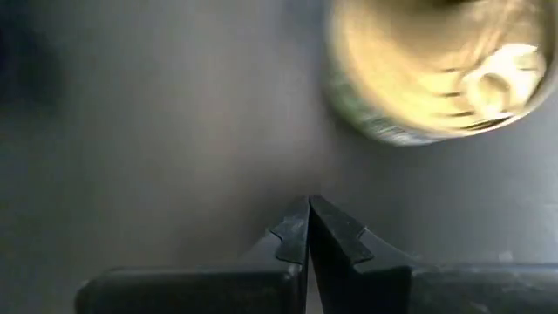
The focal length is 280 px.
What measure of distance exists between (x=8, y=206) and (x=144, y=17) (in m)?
0.112

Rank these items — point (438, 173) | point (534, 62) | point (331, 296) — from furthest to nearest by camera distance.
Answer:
1. point (438, 173)
2. point (534, 62)
3. point (331, 296)

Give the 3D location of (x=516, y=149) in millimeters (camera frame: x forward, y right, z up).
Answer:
(134, 112, 4)

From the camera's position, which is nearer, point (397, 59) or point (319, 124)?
point (397, 59)

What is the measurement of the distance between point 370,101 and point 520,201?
9.4 centimetres

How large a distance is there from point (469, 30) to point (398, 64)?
2.9cm

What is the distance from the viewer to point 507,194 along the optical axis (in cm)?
13.3

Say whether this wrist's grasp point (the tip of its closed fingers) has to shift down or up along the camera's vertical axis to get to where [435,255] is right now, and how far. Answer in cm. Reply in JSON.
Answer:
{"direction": "down", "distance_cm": 2.7}

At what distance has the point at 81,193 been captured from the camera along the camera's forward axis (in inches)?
5.34

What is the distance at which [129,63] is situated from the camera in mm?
138

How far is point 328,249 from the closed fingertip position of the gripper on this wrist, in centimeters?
3.4

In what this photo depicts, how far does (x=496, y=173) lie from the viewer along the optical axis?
5.26 inches

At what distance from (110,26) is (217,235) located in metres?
0.117

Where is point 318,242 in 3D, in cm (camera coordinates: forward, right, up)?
(8.5, 1.1, -2.6)

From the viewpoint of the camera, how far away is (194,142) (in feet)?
0.447

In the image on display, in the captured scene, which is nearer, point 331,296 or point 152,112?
point 331,296

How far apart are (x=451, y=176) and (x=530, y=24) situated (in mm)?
66

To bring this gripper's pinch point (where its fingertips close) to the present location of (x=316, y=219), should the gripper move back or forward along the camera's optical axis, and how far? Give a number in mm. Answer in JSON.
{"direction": "back", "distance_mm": 24}

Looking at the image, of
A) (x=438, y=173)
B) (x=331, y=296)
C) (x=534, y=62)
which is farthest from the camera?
(x=438, y=173)

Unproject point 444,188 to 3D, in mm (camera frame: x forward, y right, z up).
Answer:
(133, 76, -15)

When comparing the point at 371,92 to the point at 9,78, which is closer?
the point at 371,92

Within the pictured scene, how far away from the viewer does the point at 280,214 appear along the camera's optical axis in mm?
132

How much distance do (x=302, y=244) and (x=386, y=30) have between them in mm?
87

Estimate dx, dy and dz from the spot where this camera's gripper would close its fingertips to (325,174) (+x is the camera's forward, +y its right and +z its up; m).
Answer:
(0.026, 0.009, 0.010)

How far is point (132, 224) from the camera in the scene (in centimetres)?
13.6

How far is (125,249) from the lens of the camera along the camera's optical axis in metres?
0.135

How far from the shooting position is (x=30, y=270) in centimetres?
13.3
